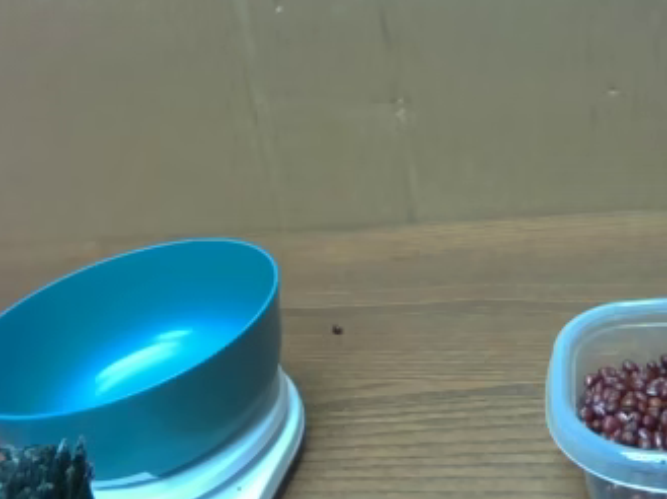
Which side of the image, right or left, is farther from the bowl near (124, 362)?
Right

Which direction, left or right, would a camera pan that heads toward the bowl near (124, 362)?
Left

